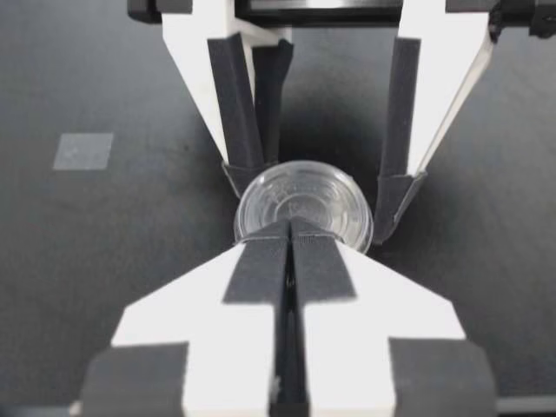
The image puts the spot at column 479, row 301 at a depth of 0.194 meters.
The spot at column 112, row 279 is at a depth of 0.200 meters.
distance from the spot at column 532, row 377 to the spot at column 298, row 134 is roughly 0.124 meters
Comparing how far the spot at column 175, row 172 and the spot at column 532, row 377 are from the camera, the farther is the spot at column 175, row 172.
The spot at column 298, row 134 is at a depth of 0.228 meters.
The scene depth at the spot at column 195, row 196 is 0.215 meters.
